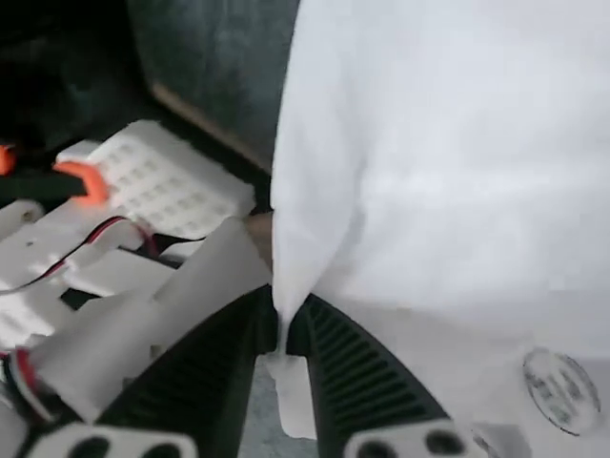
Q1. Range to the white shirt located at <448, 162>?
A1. Around 5.2in

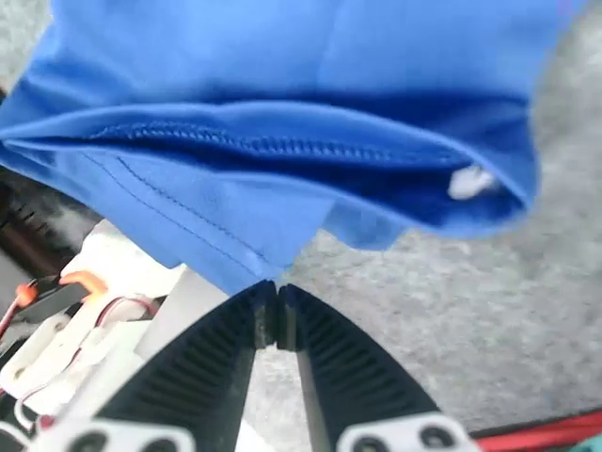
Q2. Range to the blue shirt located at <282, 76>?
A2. Around 5.4in

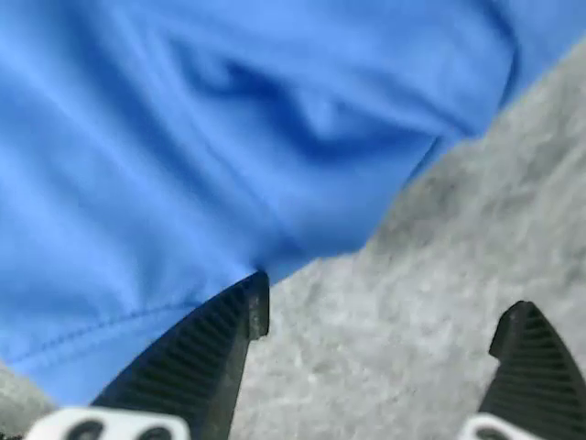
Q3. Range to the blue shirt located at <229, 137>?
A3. Around 4.7in

